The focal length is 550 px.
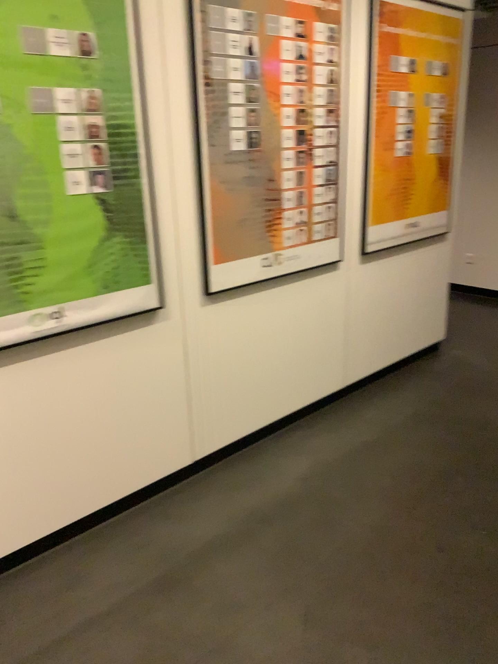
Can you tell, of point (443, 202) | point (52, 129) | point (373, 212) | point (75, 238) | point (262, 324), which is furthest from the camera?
point (443, 202)

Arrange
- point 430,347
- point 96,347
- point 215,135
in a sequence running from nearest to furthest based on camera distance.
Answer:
point 96,347, point 215,135, point 430,347

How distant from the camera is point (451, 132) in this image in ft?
11.4

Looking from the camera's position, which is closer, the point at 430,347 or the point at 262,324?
the point at 262,324

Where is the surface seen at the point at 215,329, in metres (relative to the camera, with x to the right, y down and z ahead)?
(-0.15, 0.02, 2.47)

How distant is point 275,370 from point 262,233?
0.72 m

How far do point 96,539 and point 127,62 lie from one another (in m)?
1.76

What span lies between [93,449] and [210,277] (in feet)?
2.76

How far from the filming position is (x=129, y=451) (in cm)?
228

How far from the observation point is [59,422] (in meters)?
2.02

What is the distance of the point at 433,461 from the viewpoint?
259cm

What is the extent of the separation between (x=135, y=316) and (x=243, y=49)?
1150 mm

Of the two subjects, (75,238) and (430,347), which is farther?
(430,347)

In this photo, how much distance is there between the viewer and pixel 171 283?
2.25m

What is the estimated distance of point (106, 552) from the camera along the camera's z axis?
2.09 meters

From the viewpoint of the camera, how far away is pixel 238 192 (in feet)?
7.75

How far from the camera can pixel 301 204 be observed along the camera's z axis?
2.65 metres

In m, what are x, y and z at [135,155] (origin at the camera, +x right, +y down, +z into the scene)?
(-0.41, -0.61, 1.99)

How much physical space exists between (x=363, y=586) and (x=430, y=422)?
1270mm

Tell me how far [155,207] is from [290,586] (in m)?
1.44

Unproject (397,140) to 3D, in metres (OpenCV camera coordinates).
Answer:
(0.83, -1.03, 3.08)

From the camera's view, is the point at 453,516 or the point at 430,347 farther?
the point at 430,347

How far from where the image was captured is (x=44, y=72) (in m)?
1.71
